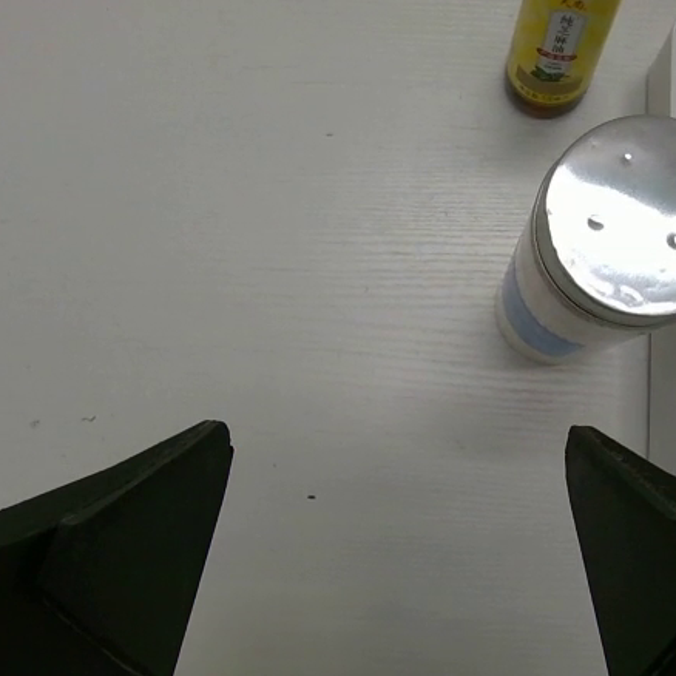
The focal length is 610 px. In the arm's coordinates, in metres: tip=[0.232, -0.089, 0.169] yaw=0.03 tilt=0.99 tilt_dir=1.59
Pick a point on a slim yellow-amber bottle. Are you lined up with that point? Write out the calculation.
Slim yellow-amber bottle: at (562, 28)
Spot straight below the gripper: (406, 436)
Gap right in the picture ≈ 0.065 m
Gap up in the picture ≈ 0.167 m
Picture right, in the arm's axes = (cos(yaw), sin(yaw)) = (cos(0.03), sin(0.03)) = (1.000, 0.030)
Picture up, in the arm's axes = (-sin(yaw), cos(yaw)) = (-0.030, 1.000)
Move = gap right × picture right + gap up × picture up = 0.065 × (1.000, 0.030) + 0.167 × (-0.030, 1.000) = (0.060, 0.169) m
Target = tip + move = (0.232, -0.089) + (0.060, 0.169) = (0.292, 0.080) m
Distance to move = √(0.060² + 0.169²) = 0.179 m
Lined up (within 0.02 m)? 0.179 ≥ 0.02, so no
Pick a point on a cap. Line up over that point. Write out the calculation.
Cap: at (645, 206)
Spot straight below the gripper: (406, 436)
Gap right in the picture ≈ 0.067 m
Gap up in the picture ≈ 0.062 m
Picture right, in the arm's axes = (cos(yaw), sin(yaw)) = (cos(0.03), sin(0.03)) = (1.000, 0.030)
Picture up, in the arm's axes = (-sin(yaw), cos(yaw)) = (-0.030, 1.000)
Move = gap right × picture right + gap up × picture up = 0.067 × (1.000, 0.030) + 0.062 × (-0.030, 1.000) = (0.065, 0.064) m
Target = tip + move = (0.232, -0.089) + (0.065, 0.064) = (0.297, -0.025) m
Distance to move = √(0.065² + 0.064²) = 0.091 m
Already lined up (within 0.02 m)? 0.091 ≥ 0.02, so no
